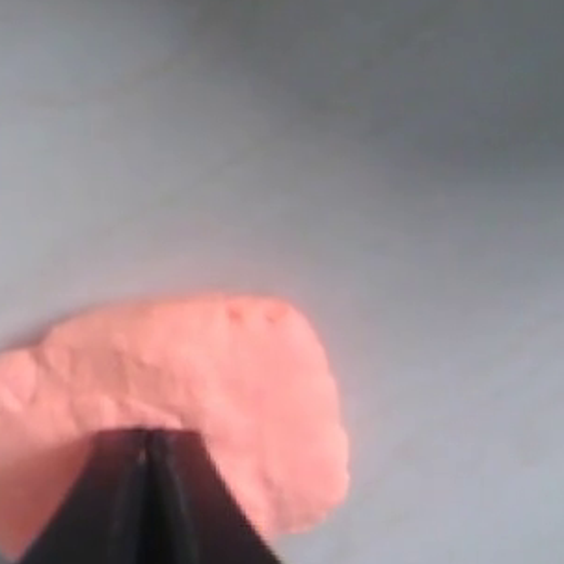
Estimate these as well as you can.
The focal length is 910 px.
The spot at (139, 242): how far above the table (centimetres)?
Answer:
approx. 0.0cm
